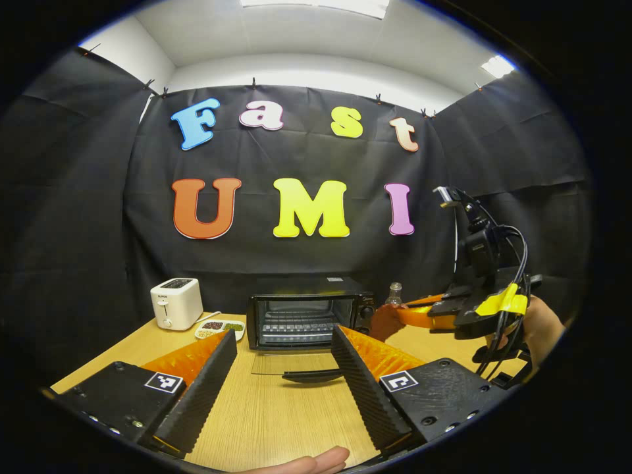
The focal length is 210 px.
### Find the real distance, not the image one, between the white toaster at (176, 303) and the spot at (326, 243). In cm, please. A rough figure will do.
approx. 68 centimeters

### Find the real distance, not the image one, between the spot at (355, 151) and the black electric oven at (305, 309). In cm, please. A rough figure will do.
approx. 92 centimeters

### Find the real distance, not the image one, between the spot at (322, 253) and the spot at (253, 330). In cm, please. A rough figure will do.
approx. 55 centimeters

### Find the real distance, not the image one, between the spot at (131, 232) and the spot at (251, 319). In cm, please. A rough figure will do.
approx. 78 centimeters

